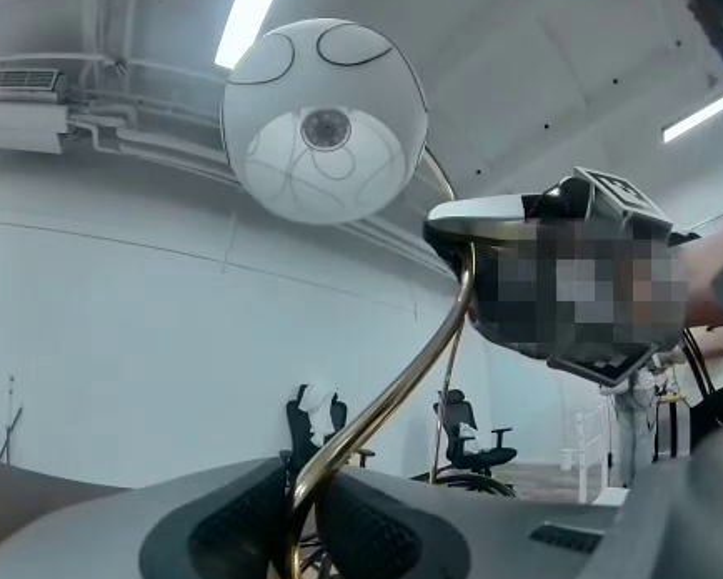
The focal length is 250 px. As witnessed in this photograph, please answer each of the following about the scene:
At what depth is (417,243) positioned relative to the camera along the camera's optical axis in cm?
299.7

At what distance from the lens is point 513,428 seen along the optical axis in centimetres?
311.4

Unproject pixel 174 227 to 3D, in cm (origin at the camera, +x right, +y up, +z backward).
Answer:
(-157.3, 60.1, -179.2)

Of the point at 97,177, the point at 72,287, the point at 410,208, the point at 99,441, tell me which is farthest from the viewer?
the point at 410,208

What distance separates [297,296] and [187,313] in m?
1.010

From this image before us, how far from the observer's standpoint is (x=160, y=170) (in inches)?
74.21

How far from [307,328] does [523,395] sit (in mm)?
3150

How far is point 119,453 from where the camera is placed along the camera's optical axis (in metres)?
0.947

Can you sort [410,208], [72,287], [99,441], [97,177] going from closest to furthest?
[99,441] → [72,287] → [97,177] → [410,208]

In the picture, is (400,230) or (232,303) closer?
(232,303)

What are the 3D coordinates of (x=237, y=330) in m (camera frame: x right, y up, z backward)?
(-0.992, -0.317, -1.839)

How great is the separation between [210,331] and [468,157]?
3.495 m

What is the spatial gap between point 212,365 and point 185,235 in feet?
3.816

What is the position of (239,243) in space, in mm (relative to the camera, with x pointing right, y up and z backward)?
(-1105, 452, -2141)

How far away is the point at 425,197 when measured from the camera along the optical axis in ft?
11.752

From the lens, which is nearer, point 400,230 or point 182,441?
point 182,441

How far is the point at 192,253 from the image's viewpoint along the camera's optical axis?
71.56 inches

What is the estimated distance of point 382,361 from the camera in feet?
8.881

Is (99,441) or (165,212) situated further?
(165,212)

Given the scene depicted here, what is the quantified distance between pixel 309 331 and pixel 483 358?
2952 mm

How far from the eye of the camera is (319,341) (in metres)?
2.293

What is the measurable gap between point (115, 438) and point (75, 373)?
0.540 meters

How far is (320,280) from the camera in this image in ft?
8.482
